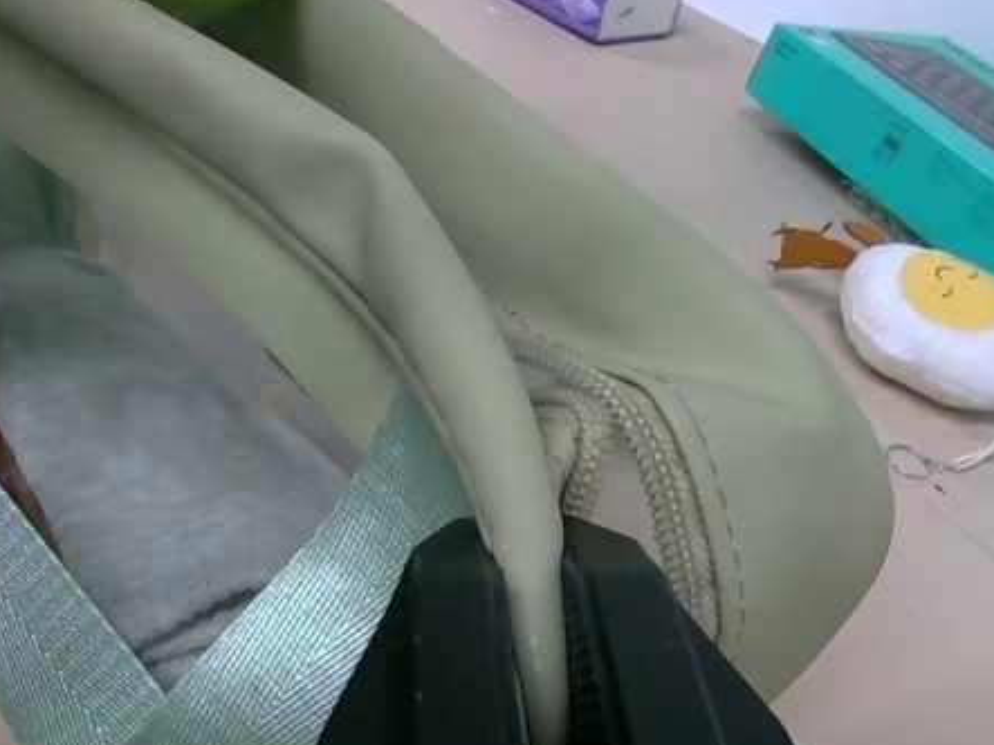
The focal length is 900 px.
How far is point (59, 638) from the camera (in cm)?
13.5
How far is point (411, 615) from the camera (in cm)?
7.0
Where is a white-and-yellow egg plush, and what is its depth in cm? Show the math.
Pixel: (936, 322)
Edge pixels: (914, 389), (976, 267)
Size in the image = √((976 - 914)² + (389 - 267)²) = 137 px
True size ≈ 5.8 cm
Depth = focal length · true size / size in the image = 900 · 5.8 / 137 = 38.1 cm
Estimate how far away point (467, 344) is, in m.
0.092
